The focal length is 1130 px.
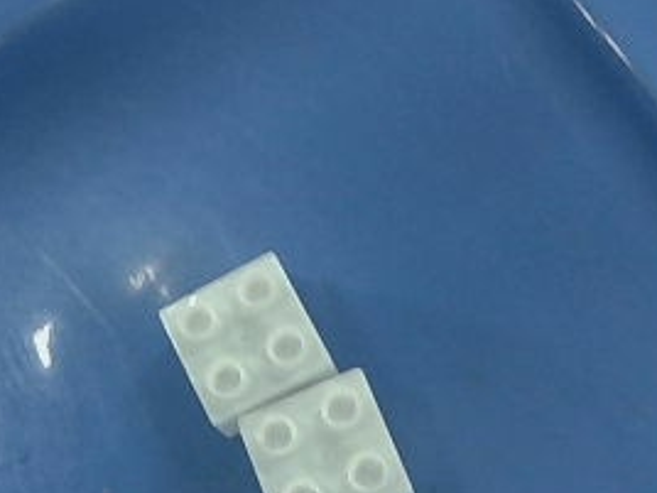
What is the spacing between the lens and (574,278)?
28.0 centimetres

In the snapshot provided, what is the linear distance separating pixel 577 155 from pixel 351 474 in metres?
0.102

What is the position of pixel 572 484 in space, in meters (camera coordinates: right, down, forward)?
(0.057, 0.056, 0.265)

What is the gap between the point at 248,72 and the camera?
1.013 ft

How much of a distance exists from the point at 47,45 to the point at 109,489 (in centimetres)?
12.6

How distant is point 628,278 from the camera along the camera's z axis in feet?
0.915

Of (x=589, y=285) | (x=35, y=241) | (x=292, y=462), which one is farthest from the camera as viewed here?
(x=35, y=241)

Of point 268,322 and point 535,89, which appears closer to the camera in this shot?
point 268,322

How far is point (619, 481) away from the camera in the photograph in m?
0.264

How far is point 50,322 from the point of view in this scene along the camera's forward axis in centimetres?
29.3

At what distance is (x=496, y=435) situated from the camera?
10.66 inches

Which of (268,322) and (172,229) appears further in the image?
(172,229)

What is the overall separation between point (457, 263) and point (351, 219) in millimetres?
29

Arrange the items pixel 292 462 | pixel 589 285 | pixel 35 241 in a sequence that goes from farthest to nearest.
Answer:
pixel 35 241
pixel 589 285
pixel 292 462

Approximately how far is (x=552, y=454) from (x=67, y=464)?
0.390ft

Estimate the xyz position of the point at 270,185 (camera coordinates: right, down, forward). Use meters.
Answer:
(-0.015, -0.016, 0.297)

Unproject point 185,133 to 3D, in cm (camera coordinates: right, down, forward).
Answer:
(-3.9, -3.0, 30.5)

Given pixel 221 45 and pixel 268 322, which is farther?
pixel 221 45

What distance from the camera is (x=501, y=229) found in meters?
0.286

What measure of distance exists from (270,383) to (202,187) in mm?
65

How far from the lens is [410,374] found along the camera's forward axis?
0.278 metres

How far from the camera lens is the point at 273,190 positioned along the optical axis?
297mm

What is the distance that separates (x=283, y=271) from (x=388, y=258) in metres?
0.032
